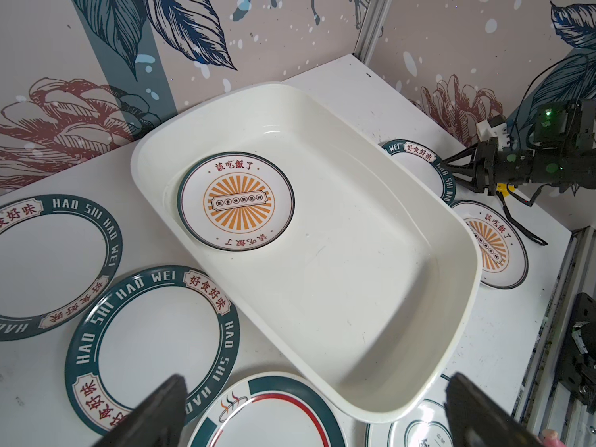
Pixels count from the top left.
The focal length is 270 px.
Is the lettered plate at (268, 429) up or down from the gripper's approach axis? down
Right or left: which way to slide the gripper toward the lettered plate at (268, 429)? left
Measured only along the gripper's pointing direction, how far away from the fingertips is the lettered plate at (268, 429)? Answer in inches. roughly 4.6 inches
